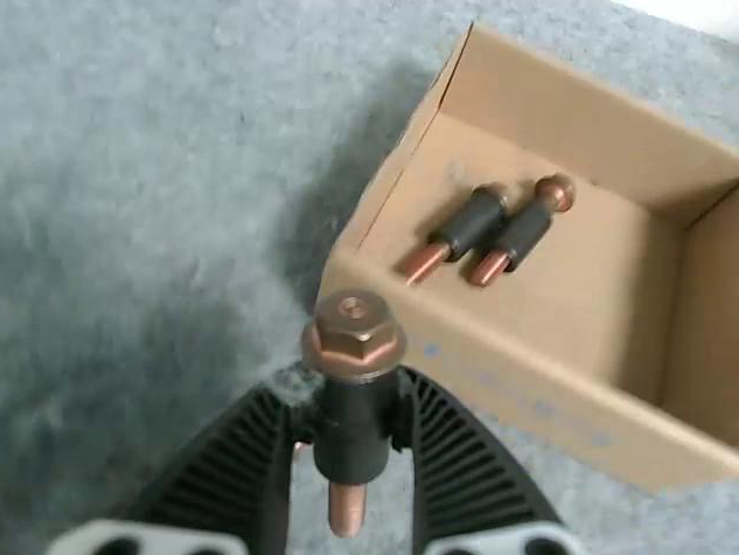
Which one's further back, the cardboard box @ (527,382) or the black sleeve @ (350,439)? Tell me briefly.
I think the cardboard box.
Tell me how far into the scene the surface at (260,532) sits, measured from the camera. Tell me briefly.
Around 3.0 in.
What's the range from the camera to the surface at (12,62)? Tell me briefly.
It's roughly 9.8 in from the lens.
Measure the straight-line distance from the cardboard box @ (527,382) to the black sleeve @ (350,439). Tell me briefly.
It's about 3.6 in.
